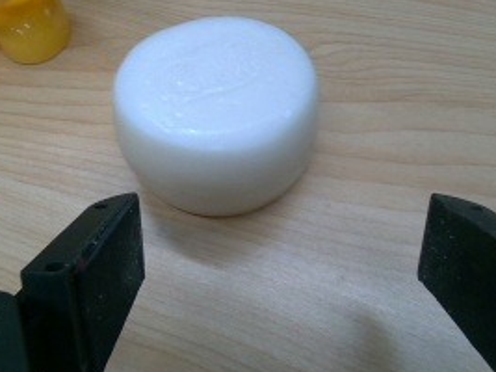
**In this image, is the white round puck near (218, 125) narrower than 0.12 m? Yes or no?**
Yes.

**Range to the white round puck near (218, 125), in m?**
0.112 m.

